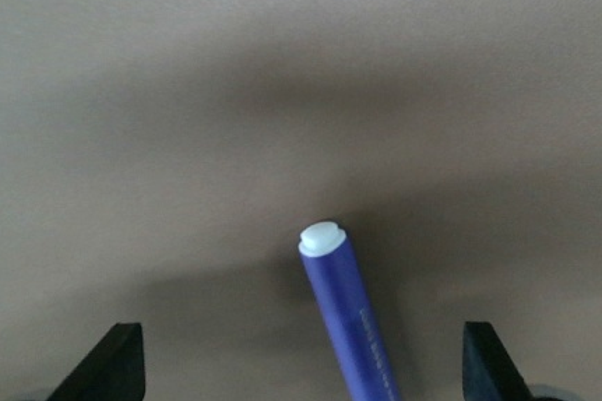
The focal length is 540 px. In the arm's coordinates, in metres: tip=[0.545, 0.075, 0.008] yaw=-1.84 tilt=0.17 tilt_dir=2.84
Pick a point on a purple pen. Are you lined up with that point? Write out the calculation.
Purple pen: at (361, 350)
Spot straight below the gripper: (307, 303)
Gap right in the image ≈ 0.017 m
Gap up in the image ≈ -0.009 m
Image right, in the arm's axes = (cos(yaw), sin(yaw)) = (cos(-1.84), sin(-1.84)) = (-0.266, -0.964)
Image up, in the arm's axes = (-sin(yaw), cos(yaw)) = (0.964, -0.266)
Move = gap right × image right + gap up × image up = 0.017 × (-0.266, -0.964) + (-0.009) × (0.964, -0.266) = (-0.013, -0.014) m
Goal = tip + move = (0.545, 0.075) + (-0.013, -0.014) = (0.532, 0.061) m
Length of the move = √((-0.013)² + (-0.014)²) = 0.019 m
Lined up (within 0.02 m)? 0.019 < 0.02, so yes
